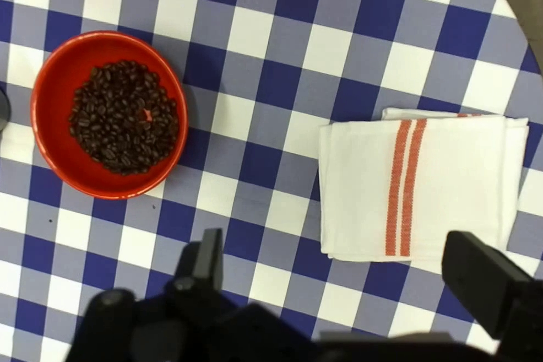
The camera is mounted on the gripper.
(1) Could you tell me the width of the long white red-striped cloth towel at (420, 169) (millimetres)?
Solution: 192
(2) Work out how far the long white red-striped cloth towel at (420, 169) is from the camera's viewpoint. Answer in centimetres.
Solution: 40.3
